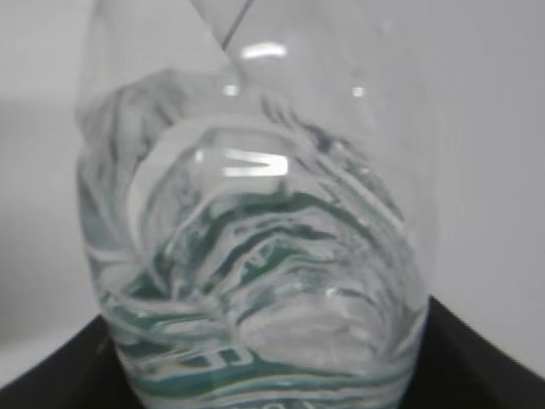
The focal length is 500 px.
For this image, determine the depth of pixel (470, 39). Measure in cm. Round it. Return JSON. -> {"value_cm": 32}
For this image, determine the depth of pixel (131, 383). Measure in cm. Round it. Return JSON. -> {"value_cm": 10}
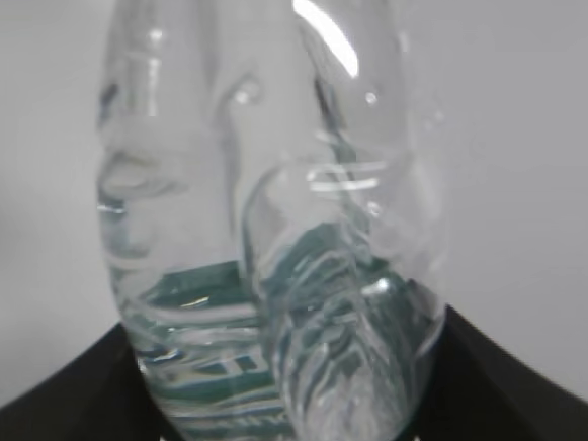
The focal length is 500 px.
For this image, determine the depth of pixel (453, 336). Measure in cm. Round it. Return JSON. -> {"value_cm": 9}
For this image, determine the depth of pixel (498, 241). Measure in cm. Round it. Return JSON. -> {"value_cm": 33}
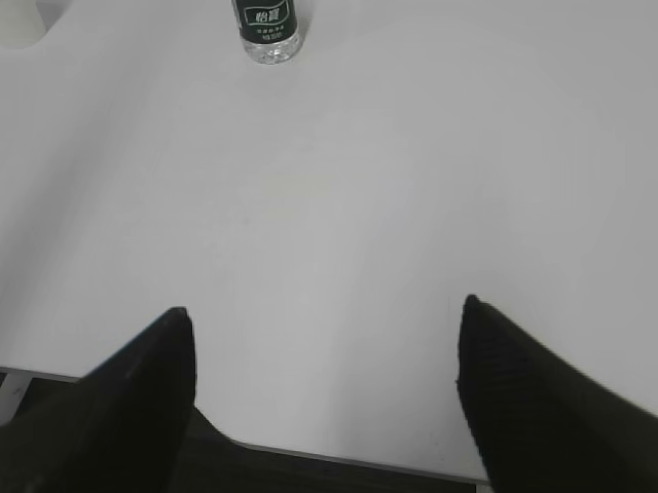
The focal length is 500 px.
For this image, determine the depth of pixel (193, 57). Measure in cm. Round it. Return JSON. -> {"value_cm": 54}
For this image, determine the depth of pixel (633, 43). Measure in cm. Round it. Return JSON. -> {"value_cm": 51}
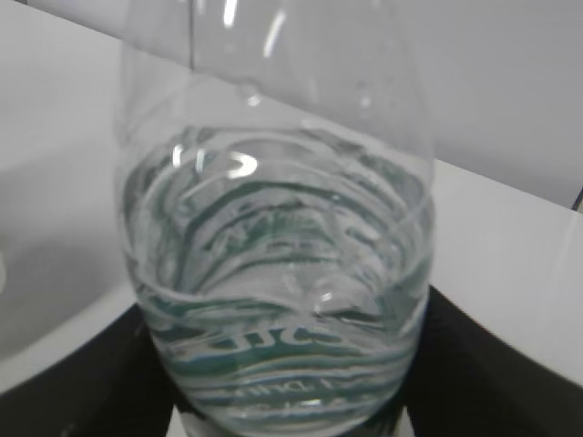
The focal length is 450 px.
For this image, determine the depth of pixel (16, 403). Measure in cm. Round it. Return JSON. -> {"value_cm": 6}
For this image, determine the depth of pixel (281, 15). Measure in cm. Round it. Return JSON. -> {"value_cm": 38}
